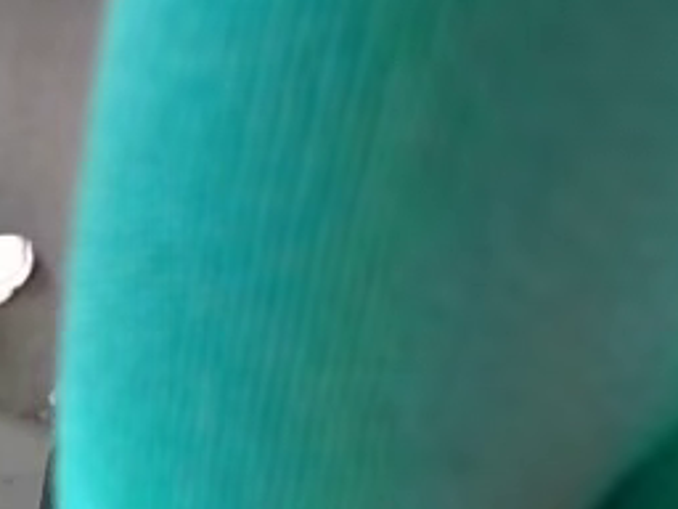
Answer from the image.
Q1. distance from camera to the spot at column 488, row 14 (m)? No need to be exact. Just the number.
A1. 0.06

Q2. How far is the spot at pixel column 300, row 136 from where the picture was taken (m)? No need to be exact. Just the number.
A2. 0.05

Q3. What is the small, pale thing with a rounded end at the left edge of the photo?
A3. A white rounded object, only partly in view

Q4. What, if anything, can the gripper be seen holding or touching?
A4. No gripper fingers can be clearly made out, so it isn't possible to tell whether it is holding or touching anything.

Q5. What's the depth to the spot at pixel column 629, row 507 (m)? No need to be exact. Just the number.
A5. 0.07

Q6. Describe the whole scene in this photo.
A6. A blurry teal-green surface with faint fine lines, possibly fabric, fills most of the view very close to the camera. It fades to a duller grey-green on the right, with a darker green patch in the lower right corner. Along the left edge there is a strip of grey-brown background with part of a white rounded object.

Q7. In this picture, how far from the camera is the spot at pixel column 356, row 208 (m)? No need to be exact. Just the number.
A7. 0.05

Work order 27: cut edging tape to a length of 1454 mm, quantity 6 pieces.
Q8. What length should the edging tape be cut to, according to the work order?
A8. The edging tape should be cut to 1454 mm.

